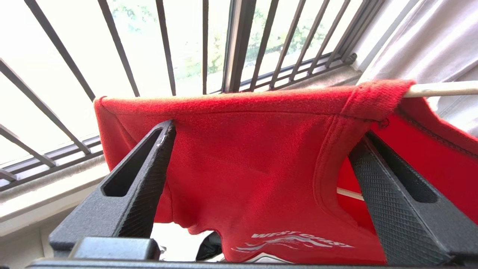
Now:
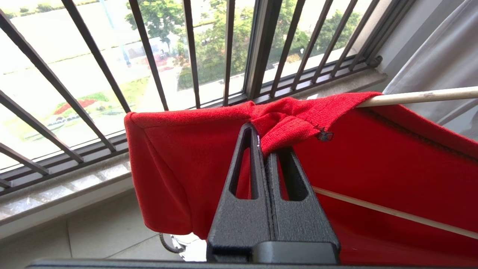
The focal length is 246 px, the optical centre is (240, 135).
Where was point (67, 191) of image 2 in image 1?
[38, 197]
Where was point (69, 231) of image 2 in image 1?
[42, 239]
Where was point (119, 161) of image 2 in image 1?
[94, 164]
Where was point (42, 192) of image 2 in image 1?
[9, 200]
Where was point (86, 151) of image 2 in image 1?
[58, 155]
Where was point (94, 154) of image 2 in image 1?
[67, 158]
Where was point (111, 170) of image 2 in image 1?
[86, 173]
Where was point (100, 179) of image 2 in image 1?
[75, 183]
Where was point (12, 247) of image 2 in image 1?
out of view
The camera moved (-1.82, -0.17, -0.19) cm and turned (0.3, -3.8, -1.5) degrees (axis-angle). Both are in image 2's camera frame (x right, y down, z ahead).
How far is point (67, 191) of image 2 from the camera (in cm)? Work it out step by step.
Match in image 1: (38, 197)
Lens distortion: small
With the camera's turn undone = (38, 197) rotated by (-0.3, 3.8, 1.5) degrees = (62, 190)
Shift in x = 62 - 67 = -5 px, too small to triangulate
Depth by eye ≈ 99.4 cm
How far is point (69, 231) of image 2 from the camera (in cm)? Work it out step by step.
Match in image 1: (42, 239)
Lens distortion: small
With the camera's turn undone = (42, 239) rotated by (-0.3, 3.8, 1.5) degrees = (65, 231)
Shift in x = 65 - 69 = -4 px, too small to triangulate
Depth by eye ≈ 115.4 cm
